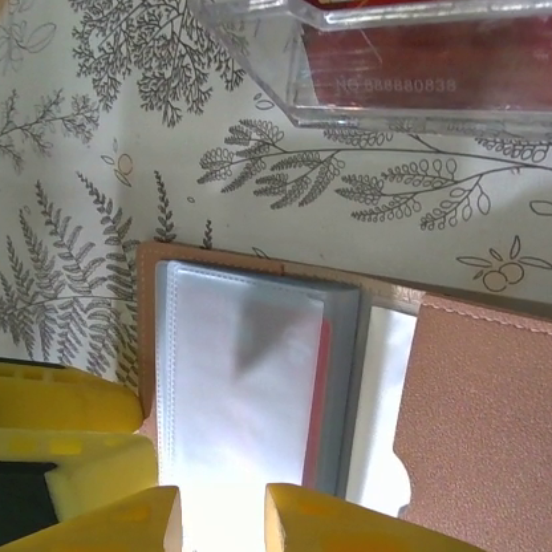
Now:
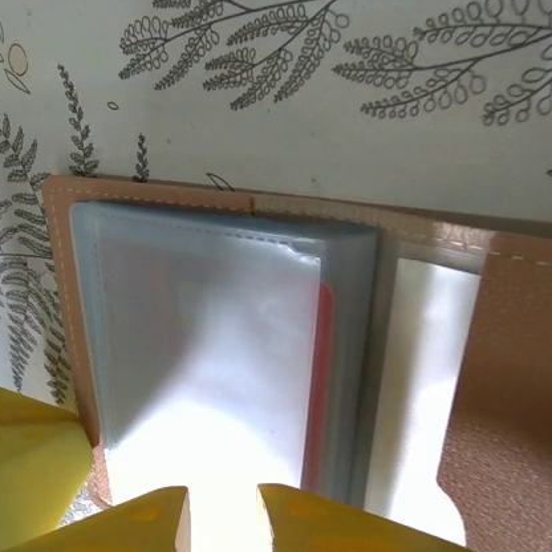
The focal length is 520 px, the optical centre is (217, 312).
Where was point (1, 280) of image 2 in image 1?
[88, 316]
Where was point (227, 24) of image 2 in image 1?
[271, 158]
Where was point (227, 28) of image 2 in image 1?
[271, 160]
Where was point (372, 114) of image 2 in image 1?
[357, 218]
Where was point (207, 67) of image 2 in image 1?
[257, 181]
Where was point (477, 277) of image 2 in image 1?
[415, 319]
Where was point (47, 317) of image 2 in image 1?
[121, 345]
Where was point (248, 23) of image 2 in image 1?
[284, 159]
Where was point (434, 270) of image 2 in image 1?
[392, 314]
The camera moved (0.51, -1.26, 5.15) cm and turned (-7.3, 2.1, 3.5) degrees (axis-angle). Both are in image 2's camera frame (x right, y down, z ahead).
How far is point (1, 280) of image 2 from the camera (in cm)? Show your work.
In image 1: (88, 316)
Lens distortion: small
Without the rotation = (88, 316) rotated by (7.3, -2.1, -3.5) degrees = (65, 258)
Disparity in x = 65 - 1 = 64 px
Pixels from centre = 65 - 217 = -152 px
Depth = (focal length · move right - pixels from centre · move ahead) / disparity = (520 · 0.51 - (-152) · 5.15) / 64 = (265.2 - (-782.8)) / 64 = 1048 / 64 = 16.4 cm
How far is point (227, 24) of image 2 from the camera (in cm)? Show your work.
In image 1: (271, 158)
Lens distortion: small
Without the rotation = (271, 158) rotated by (7.3, -2.1, -3.5) degrees = (242, 81)
Disparity in y = 81 - 24 = 57 px
Pixels from centre = 81 - 312 = -231 px
Depth = (focal length · move down - pixels from centre · move ahead) / disparity = (520 · (-1.26) - (-231) · 5.15) / 57 = (-655.2 - (-1189.65)) / 57 = 534.45 / 57 = 9.4 cm
